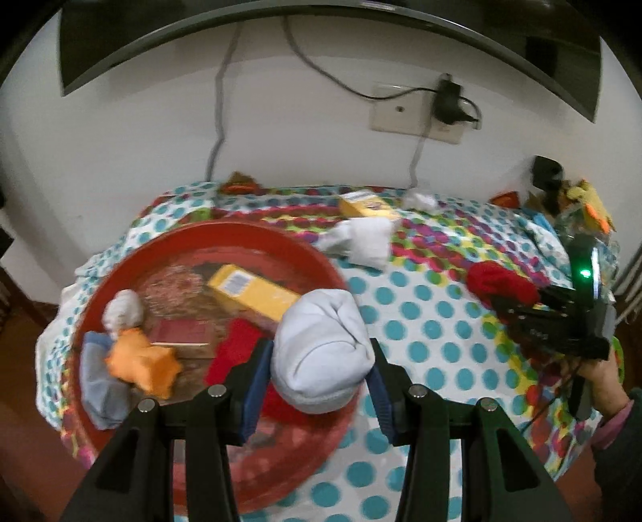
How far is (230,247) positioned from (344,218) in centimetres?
17.3

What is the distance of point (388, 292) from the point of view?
0.28 meters

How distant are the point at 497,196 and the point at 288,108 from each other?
47.3 cm

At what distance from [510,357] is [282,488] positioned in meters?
0.28

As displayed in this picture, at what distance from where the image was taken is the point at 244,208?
38.1 centimetres

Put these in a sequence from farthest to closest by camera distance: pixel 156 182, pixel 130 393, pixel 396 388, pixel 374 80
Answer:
1. pixel 156 182
2. pixel 374 80
3. pixel 130 393
4. pixel 396 388

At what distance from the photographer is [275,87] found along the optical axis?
0.29 metres

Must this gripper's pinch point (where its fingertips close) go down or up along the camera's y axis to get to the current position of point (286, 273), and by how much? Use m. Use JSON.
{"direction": "up", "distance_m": 0.039}

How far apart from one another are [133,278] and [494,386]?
1.526 ft

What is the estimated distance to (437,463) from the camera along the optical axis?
42mm

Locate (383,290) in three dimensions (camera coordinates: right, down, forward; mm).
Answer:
(78, 16, 282)

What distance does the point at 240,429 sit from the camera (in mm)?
62

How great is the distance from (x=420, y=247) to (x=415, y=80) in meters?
0.27

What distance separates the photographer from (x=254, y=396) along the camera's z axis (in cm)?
7.9

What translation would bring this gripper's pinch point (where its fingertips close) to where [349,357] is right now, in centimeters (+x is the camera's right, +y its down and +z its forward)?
(1.3, -0.3, -3.6)

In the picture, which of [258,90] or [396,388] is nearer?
[396,388]

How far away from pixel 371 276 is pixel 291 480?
0.23 m

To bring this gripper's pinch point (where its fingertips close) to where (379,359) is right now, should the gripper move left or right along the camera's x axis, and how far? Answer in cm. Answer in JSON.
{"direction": "right", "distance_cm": 2.7}

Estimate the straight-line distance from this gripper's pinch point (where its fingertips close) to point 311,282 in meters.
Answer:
0.15

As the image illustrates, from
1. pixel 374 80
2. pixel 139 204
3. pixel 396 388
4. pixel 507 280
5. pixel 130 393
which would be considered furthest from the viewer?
pixel 139 204

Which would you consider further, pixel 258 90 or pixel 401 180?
pixel 401 180

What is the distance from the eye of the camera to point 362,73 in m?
0.28

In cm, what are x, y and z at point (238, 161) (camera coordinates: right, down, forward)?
(-14.1, -20.7, 39.1)

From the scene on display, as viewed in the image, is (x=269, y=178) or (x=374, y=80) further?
(x=269, y=178)

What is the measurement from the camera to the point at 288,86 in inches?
11.62

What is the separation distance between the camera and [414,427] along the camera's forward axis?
0.201 ft

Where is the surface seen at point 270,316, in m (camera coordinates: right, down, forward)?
(-0.038, 0.033, 0.198)
